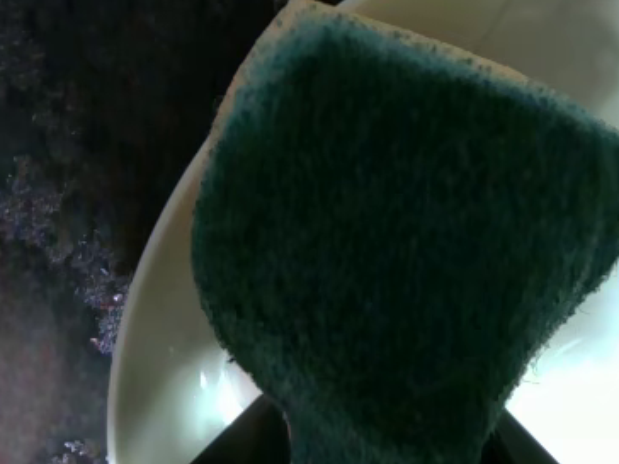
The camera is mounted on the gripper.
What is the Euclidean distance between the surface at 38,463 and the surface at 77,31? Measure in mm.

84

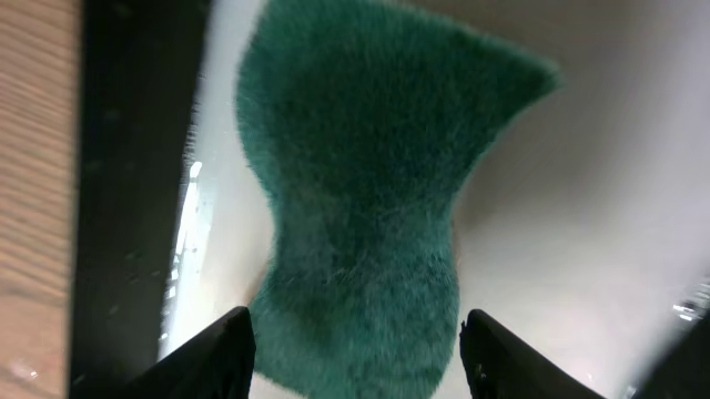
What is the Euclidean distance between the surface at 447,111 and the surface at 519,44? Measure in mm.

38

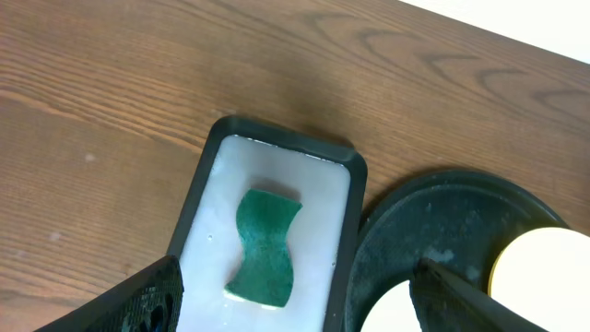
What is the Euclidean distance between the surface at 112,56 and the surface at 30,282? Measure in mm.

276

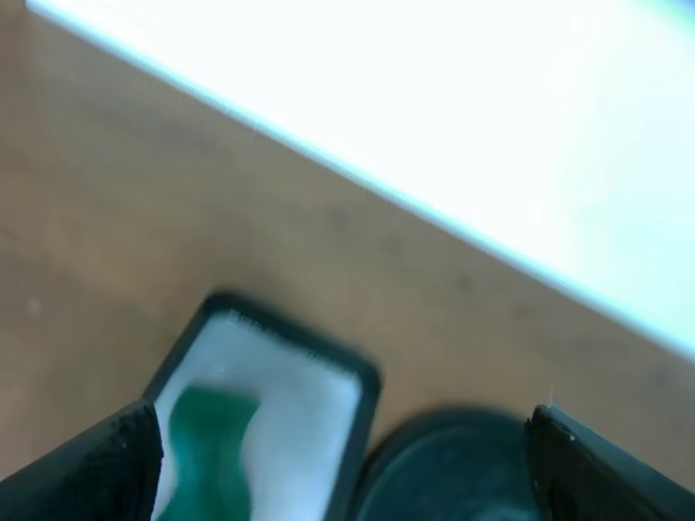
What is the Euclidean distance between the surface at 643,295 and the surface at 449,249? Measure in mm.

301

